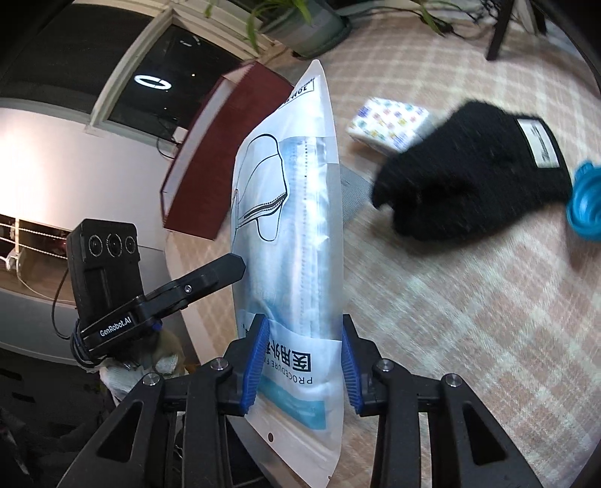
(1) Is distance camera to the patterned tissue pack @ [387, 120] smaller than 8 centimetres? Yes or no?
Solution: no
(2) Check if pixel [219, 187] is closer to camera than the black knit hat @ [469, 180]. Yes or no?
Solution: no
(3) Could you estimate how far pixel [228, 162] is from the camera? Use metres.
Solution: It's 0.315 metres away.
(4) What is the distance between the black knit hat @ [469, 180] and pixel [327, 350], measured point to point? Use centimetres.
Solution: roughly 13.3 centimetres
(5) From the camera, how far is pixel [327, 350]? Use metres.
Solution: About 0.104 metres.
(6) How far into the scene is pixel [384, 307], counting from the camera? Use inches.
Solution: Maybe 7.2 inches.
